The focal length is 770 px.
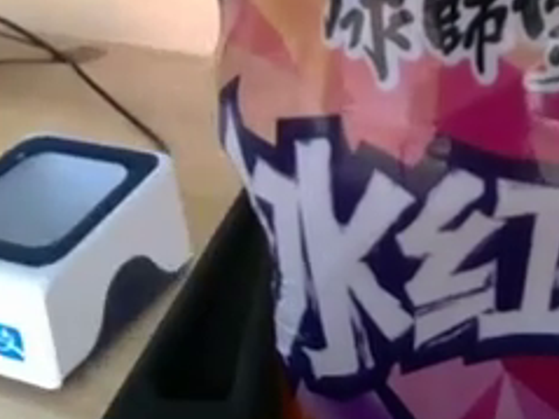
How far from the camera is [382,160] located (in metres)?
0.067

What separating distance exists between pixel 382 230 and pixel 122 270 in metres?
0.312

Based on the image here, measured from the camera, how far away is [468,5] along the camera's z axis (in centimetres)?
6.0

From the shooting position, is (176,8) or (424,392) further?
(176,8)

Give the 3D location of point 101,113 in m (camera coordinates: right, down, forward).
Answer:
(-0.135, -0.075, 0.627)

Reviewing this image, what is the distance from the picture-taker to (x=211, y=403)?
82mm

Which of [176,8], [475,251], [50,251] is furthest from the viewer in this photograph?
[176,8]

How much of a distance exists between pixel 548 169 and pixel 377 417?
0.033 metres

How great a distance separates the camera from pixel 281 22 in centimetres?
6.7

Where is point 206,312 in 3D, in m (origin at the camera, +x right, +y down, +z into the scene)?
(-0.008, 0.012, 0.095)

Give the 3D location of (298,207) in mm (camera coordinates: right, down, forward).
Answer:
(2, 0, 74)

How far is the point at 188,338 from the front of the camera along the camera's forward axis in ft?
0.300

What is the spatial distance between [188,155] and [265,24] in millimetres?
486

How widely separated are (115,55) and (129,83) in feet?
0.259

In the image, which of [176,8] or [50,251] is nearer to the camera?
[50,251]

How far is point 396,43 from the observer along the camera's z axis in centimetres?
6.3

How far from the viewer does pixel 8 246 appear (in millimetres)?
355

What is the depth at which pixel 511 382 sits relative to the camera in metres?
0.076

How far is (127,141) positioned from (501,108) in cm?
53.1

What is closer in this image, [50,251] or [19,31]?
[50,251]

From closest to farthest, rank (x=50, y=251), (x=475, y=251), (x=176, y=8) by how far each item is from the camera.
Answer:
(x=475, y=251), (x=50, y=251), (x=176, y=8)

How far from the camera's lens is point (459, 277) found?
0.071m
